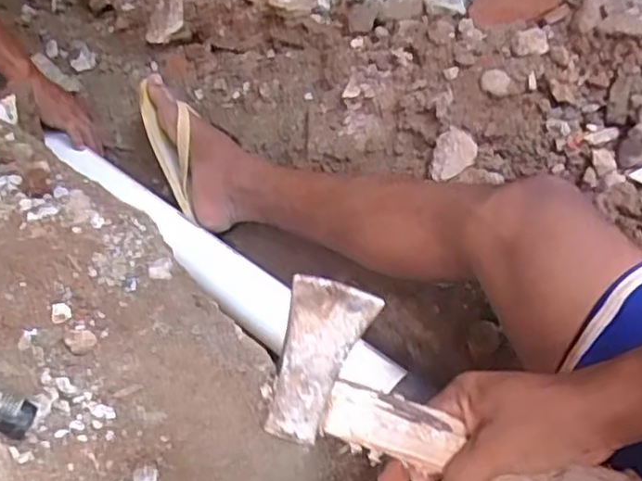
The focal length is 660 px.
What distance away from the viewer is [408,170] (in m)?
0.846

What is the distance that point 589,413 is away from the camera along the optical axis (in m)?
0.398

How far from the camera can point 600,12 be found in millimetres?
856

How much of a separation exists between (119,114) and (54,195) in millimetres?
390

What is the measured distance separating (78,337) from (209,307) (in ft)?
0.540

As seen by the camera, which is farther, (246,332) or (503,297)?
(246,332)

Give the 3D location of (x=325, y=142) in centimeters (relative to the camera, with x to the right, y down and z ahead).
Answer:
(0.3, -13.0, 90.9)

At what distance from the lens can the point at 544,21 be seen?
89.3cm

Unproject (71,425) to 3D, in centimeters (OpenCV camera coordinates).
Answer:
(-21.3, 15.9, 54.4)

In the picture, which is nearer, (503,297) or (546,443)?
(546,443)

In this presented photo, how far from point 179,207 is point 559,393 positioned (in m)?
0.664

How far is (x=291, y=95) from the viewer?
975 mm

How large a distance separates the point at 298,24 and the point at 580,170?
460 mm

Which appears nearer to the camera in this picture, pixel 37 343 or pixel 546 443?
pixel 546 443

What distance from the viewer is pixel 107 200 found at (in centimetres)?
74.3

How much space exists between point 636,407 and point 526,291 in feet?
0.725

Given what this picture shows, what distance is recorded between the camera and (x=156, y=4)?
3.527ft

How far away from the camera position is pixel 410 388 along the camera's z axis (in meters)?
0.750

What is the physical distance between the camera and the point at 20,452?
508mm

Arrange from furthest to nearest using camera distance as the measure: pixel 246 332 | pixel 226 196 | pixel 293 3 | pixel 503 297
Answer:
pixel 293 3, pixel 226 196, pixel 246 332, pixel 503 297

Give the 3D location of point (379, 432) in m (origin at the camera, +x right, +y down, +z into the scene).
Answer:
(0.036, 0.120, 0.408)

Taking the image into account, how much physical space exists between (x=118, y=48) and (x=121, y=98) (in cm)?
8.5

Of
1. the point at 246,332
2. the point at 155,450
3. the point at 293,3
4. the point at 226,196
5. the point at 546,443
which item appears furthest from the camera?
the point at 293,3
